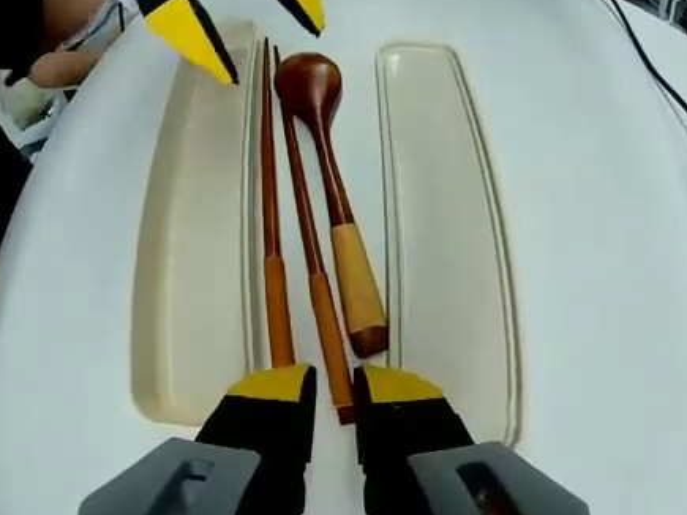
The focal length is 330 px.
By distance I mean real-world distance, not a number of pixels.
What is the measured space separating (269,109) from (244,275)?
9.8 centimetres

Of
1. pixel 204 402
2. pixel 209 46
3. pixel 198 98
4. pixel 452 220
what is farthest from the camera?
pixel 198 98

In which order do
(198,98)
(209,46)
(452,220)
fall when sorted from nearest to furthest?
(209,46) < (452,220) < (198,98)

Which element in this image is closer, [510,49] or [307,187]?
[307,187]

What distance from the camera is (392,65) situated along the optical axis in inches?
7.22

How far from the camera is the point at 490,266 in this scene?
13.8 centimetres

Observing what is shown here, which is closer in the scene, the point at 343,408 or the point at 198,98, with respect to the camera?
the point at 343,408

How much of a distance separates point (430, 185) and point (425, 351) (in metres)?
0.08

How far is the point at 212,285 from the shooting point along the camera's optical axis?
0.464ft

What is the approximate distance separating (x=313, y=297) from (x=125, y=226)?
0.11 metres

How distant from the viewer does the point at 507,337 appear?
0.415 feet

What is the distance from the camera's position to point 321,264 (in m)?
0.14

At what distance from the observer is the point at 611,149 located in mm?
155

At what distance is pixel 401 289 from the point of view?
0.450 feet

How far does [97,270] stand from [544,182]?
9.67 inches

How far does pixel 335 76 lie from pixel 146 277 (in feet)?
0.48

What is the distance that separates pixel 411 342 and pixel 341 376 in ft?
0.10

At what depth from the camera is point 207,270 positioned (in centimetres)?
14.4

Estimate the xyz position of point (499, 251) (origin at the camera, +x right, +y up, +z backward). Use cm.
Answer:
(7.0, 0.1, -13.9)

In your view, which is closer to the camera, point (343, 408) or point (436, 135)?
point (343, 408)

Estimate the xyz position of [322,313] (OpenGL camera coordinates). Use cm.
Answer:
(-0.8, -2.3, -13.2)

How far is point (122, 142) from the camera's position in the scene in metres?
0.18

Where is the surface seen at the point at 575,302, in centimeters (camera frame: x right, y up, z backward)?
(10.9, -2.5, -12.8)
